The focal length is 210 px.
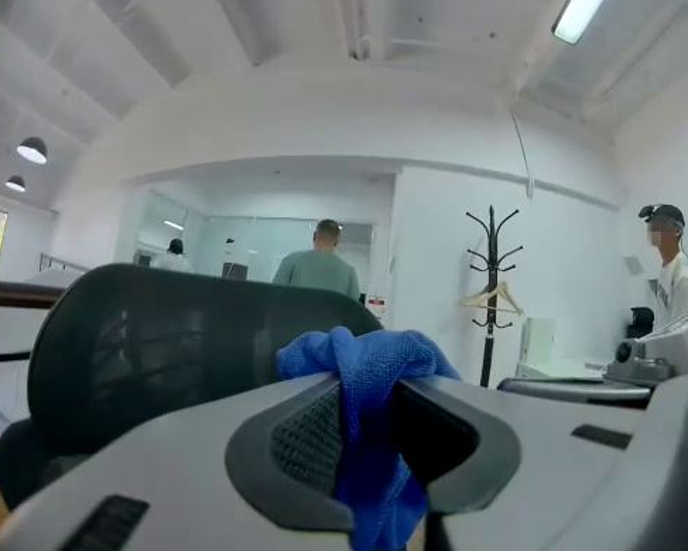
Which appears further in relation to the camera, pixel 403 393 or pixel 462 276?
pixel 462 276

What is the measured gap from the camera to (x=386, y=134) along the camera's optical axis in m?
1.445

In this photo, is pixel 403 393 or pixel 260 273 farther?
pixel 260 273

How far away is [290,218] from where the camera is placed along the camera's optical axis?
11.877 ft

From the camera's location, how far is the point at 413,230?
4.562 feet

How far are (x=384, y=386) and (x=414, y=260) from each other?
4.469 ft

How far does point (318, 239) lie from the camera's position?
150.1 cm

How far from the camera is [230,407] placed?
71 mm

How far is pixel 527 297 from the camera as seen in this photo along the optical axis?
1.189 meters

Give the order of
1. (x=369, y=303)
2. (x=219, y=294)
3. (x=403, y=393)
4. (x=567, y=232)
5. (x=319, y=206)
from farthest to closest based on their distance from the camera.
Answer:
(x=319, y=206), (x=369, y=303), (x=567, y=232), (x=219, y=294), (x=403, y=393)

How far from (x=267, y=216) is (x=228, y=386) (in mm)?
3877

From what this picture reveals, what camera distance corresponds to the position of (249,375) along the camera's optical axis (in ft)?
0.671

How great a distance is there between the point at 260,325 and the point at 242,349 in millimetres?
33

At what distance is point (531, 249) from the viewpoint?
47.86 inches

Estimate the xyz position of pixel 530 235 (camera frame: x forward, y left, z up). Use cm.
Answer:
(122.7, -137.4, 29.6)

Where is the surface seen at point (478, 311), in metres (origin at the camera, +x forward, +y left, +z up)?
(1.229, -0.872, -0.244)

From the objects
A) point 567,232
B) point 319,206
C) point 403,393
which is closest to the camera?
point 403,393

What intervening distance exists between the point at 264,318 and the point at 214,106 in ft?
9.239

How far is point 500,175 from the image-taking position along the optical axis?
4.234ft

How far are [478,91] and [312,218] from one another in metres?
2.869

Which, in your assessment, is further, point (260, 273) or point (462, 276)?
point (260, 273)

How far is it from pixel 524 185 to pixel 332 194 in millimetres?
2825

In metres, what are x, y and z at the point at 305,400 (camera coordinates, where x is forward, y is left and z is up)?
(0.078, 0.016, -0.049)
